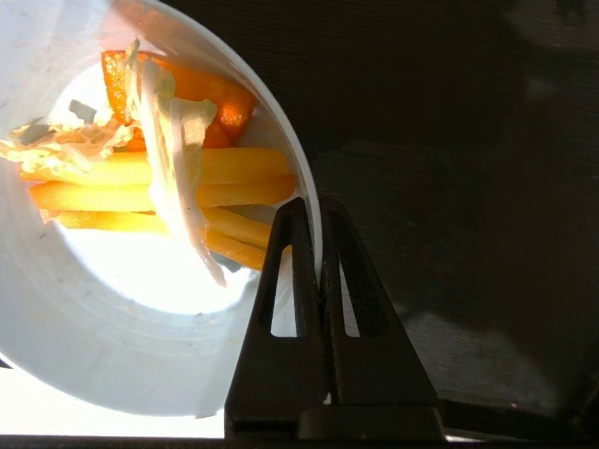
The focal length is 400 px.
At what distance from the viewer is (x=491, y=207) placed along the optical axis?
0.159m

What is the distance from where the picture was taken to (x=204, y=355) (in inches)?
6.34

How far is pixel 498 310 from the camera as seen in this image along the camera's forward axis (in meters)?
0.175

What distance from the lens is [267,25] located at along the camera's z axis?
13.5 cm

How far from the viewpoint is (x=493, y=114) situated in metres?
0.146

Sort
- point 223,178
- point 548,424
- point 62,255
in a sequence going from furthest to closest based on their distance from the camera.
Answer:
point 548,424 → point 62,255 → point 223,178

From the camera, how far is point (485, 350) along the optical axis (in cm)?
18.3

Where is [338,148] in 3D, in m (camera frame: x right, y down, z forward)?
(0.014, -0.028, 0.150)

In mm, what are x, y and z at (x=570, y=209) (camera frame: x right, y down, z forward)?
(103, -6, 156)

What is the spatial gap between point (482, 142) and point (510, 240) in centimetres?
4.2

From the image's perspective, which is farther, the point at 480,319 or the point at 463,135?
the point at 480,319

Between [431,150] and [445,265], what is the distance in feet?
0.160

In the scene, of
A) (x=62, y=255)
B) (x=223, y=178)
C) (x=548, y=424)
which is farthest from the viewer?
(x=548, y=424)

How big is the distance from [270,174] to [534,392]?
0.163 meters

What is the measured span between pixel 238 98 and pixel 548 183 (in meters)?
0.118

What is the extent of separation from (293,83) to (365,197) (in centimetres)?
5.1

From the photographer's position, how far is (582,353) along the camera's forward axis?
0.181 meters

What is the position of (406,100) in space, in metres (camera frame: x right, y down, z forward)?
(0.038, -0.044, 0.144)

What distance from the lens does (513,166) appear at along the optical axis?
0.152 metres

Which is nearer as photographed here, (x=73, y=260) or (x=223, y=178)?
(x=223, y=178)

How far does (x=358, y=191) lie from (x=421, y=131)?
0.102 feet

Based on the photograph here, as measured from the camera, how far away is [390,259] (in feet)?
0.550
